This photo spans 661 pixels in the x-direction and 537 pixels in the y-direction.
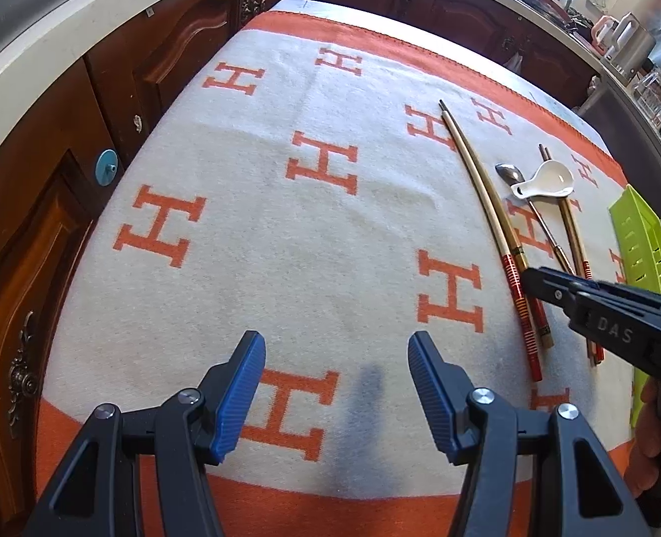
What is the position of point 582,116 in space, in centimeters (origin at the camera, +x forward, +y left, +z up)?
(72.9, -92.4, 54.4)

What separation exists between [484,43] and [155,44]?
3.136 feet

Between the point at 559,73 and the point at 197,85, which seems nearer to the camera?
the point at 197,85

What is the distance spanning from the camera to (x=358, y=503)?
0.373 feet

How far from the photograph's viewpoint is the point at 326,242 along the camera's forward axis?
0.546ft

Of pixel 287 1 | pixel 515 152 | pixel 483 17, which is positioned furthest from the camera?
pixel 483 17

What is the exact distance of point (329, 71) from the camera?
0.238 metres

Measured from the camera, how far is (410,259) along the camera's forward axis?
0.174 metres

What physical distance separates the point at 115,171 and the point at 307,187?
22.3 centimetres

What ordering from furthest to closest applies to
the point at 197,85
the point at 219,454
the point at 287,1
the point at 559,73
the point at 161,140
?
the point at 559,73
the point at 287,1
the point at 197,85
the point at 161,140
the point at 219,454

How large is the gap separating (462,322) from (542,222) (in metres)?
0.136

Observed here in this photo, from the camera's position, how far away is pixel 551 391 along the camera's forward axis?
0.156 meters

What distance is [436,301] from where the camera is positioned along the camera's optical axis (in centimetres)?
16.6

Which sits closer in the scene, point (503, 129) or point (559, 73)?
point (503, 129)

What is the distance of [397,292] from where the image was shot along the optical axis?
163mm

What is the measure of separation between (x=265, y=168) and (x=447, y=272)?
0.417ft

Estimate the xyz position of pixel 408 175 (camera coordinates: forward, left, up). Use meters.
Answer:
(0.200, -0.054, 0.064)

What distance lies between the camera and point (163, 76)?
272 millimetres

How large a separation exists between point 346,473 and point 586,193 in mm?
386

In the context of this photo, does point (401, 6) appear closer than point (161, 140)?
No

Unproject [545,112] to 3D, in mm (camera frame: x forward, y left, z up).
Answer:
(330, -324, 230)

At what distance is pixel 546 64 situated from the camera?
67.3 centimetres
